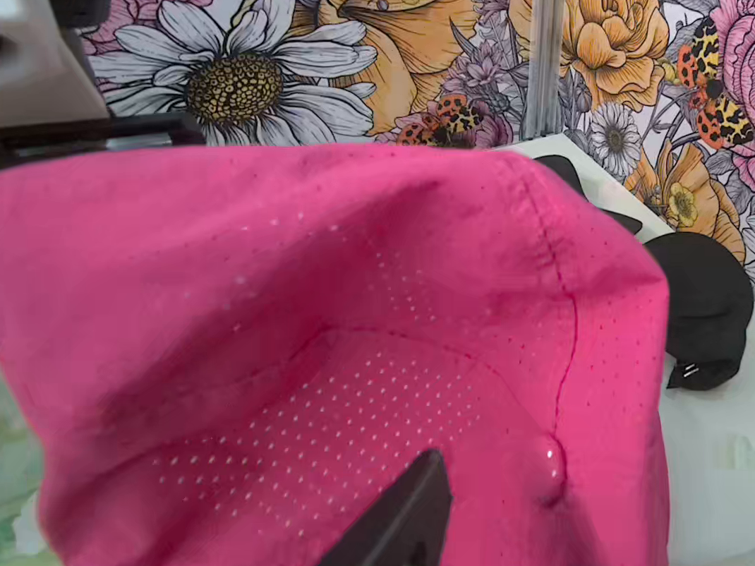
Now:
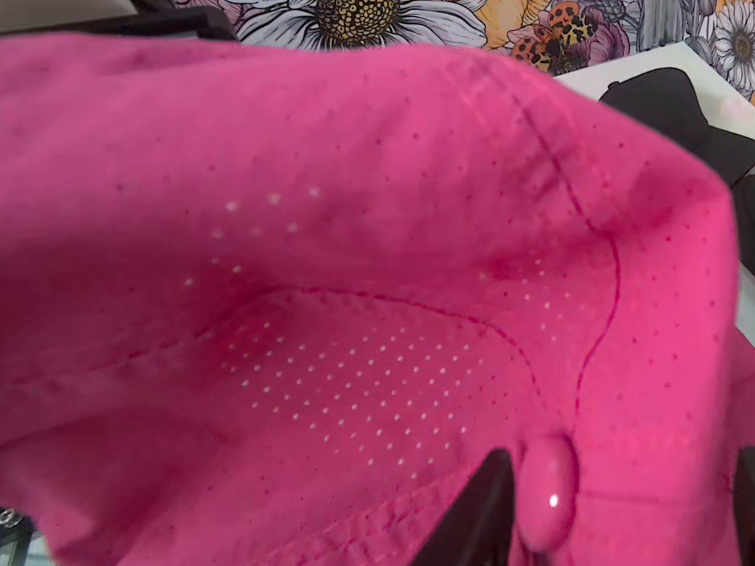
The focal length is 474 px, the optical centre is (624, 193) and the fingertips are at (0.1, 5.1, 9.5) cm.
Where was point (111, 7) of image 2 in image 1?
[94, 112]
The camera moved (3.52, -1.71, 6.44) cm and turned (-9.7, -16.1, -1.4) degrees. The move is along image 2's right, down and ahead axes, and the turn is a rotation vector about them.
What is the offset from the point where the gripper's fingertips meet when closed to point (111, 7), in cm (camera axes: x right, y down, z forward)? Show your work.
In image 1: (94, 112)
Lens distortion: small
Without the rotation = (94, 112) rotated by (9.7, 16.1, 1.4) degrees = (316, 44)
Shift in x = 316 - 111 = 205 px
Pixels from centre = 316 - 624 = -308 px
Depth = (focal length * move right - pixels from centre * move ahead) / shift = (474 * 3.52 - (-308) * 6.44) / 205 = (1668.48 - (-1983.52)) / 205 = 3652 / 205 = 17.8 cm
Right of the camera ~ -19.3 cm
Down from the camera ~ -6.6 cm
Offset = (right, down, depth) - fingertips = (-19.3, -6.6, 17.8) - (0.1, 5.1, 9.5) = (-19.4, -11.7, 8.3) cm
Between the fingers? no
